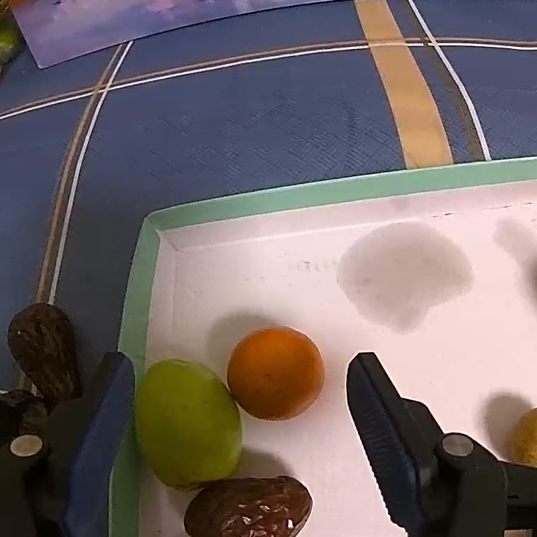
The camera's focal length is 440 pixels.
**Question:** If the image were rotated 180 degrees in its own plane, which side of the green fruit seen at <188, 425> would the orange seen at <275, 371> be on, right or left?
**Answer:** Left.

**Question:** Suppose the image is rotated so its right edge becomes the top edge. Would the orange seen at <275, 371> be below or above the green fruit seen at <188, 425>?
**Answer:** Above.

